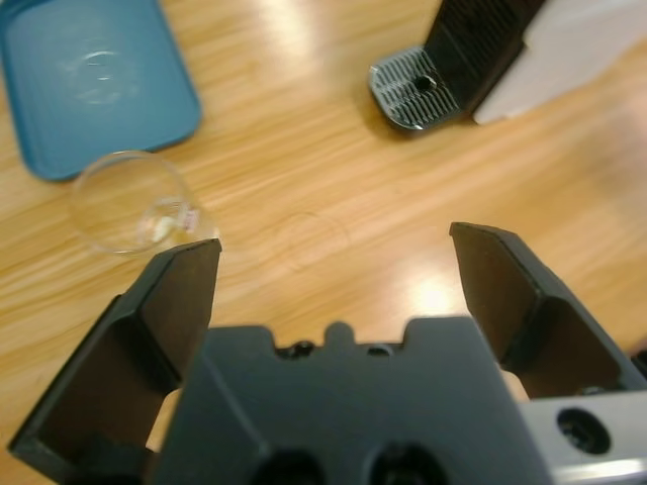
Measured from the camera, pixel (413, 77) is 12 in away.
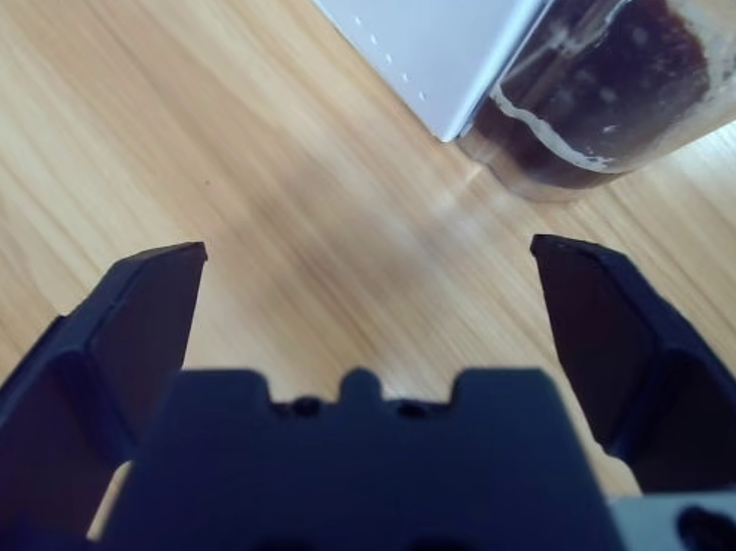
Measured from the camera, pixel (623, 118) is 6 in away.
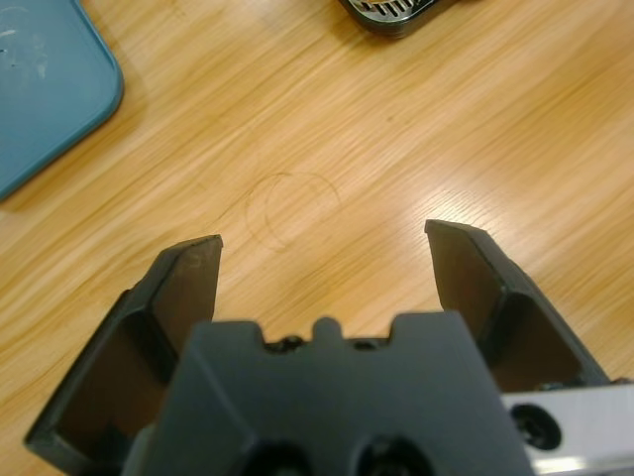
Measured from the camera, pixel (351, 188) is 9 in away.
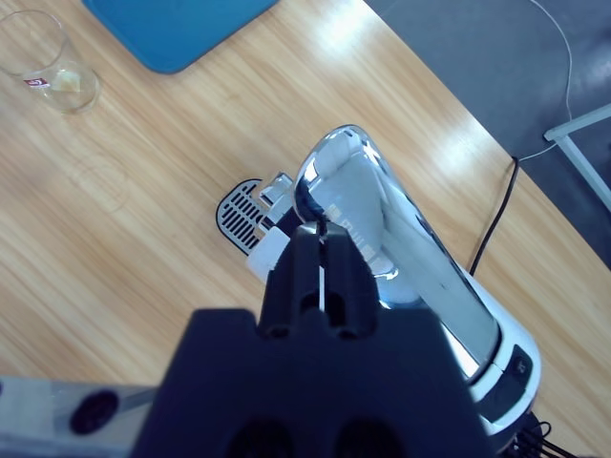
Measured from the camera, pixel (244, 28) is 15 in away.
